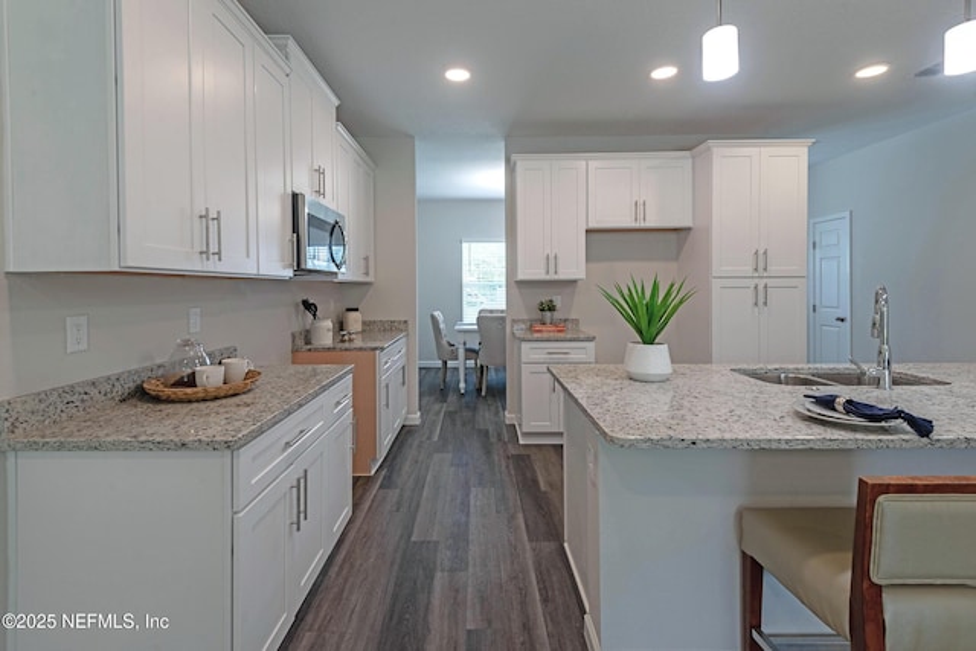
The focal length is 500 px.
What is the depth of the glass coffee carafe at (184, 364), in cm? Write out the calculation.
Edge pixels: (187, 337), (187, 386)
True span ~ 18.9 cm
Apparent span = 386 - 337 = 49 px
Distance = focal length * true span / apparent span = 500 * 18.9 / 49 = 192.9 cm
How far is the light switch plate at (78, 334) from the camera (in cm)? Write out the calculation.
Edge pixels: (76, 315), (77, 352)
True span ~ 11.9 cm
Apparent span = sqrt((77 - 76)**2 + (352 - 315)**2) = 37 px
Distance = focal length * true span / apparent span = 500 * 11.9 / 37 = 160.8 cm
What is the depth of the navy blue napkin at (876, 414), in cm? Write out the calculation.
Edge pixels: (806, 401), (934, 427)
True span ~ 35.4 cm
Apparent span = sqrt((934 - 806)**2 + (427 - 401)**2) = 131 px
Distance = focal length * true span / apparent span = 500 * 35.4 / 131 = 135.1 cm
